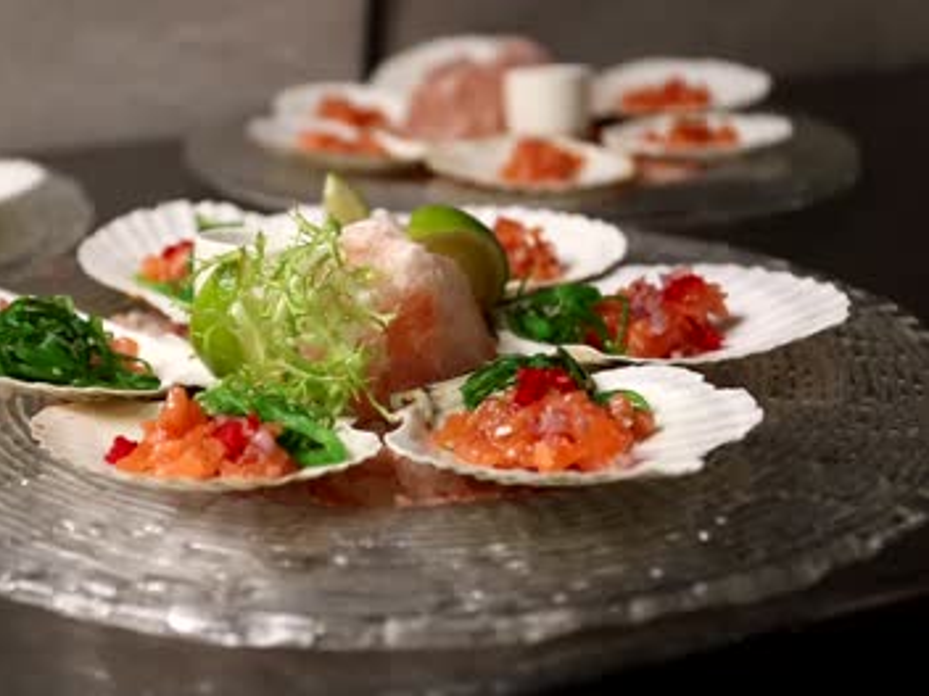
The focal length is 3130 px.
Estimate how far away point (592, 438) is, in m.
0.96
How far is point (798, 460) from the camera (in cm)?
100.1
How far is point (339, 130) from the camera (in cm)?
153.6
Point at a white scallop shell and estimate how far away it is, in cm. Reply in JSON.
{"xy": [650, 457], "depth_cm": 96.7}
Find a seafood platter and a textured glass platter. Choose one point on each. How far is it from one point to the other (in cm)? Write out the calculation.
Seafood platter: at (531, 135), depth ≈ 148.7 cm
Textured glass platter: at (629, 201), depth ≈ 140.4 cm
Offset in the image plane ≈ 5.2 cm
Depth offset = 148.7 - 140.4 = 8.3 cm
Distance = sqrt(offset in the image plane^2 + depth offset^2) = sqrt(5.2^2 + 8.3^2) = 9.8 cm
